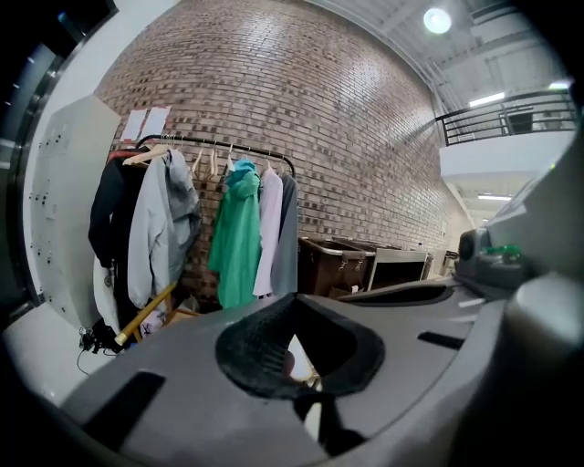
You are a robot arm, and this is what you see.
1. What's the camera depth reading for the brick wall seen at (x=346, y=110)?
1.032 metres
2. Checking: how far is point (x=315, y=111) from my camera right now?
0.951 metres
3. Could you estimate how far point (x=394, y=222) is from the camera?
1.415 metres
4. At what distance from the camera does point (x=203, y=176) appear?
0.800 metres
